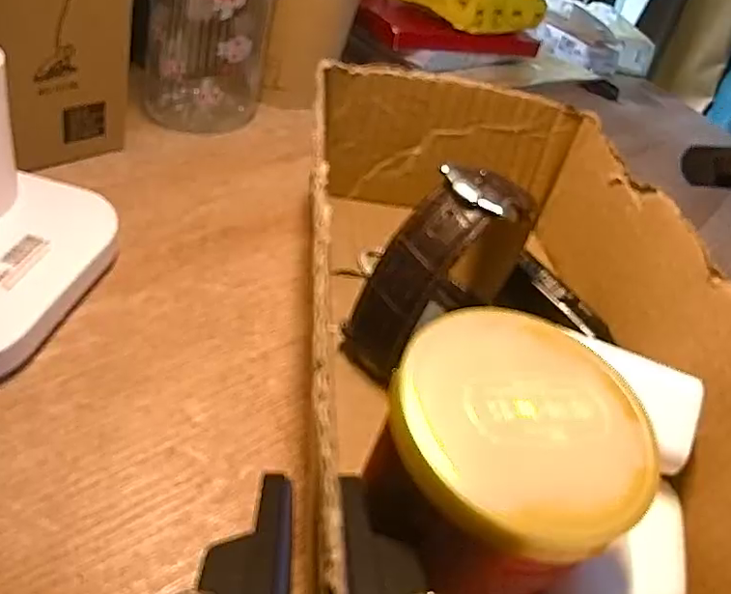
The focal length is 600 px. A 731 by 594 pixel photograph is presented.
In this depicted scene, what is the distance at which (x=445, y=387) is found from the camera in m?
0.106

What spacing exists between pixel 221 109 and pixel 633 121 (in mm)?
404

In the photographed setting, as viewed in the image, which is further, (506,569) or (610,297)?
(610,297)

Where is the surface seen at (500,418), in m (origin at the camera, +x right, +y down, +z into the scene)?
(0.025, 0.022, 0.104)

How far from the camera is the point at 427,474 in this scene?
0.306 ft

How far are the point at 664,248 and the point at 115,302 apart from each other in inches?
7.56

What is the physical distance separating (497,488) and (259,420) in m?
0.093

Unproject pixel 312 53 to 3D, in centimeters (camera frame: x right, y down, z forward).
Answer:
(-2.8, -14.2, 32.3)

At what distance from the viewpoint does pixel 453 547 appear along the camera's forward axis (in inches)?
3.71

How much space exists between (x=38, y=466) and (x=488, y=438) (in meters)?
0.116

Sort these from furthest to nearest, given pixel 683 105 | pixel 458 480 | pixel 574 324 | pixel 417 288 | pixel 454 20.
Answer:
pixel 683 105, pixel 454 20, pixel 574 324, pixel 417 288, pixel 458 480

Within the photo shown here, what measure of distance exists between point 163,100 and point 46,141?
6.8 cm

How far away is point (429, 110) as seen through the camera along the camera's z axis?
24.4cm

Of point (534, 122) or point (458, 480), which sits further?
point (534, 122)

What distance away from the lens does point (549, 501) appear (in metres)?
0.093

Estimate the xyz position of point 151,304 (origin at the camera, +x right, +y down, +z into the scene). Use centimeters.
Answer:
(-7.3, 0.2, 19.3)

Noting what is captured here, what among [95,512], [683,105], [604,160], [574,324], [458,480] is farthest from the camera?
[683,105]

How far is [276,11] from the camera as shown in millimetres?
299

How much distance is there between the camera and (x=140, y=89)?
315mm

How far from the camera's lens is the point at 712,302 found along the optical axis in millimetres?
164

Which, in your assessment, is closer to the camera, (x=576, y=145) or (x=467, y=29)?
(x=576, y=145)

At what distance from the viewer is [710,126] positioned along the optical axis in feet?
1.999

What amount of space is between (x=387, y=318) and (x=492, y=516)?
95 mm
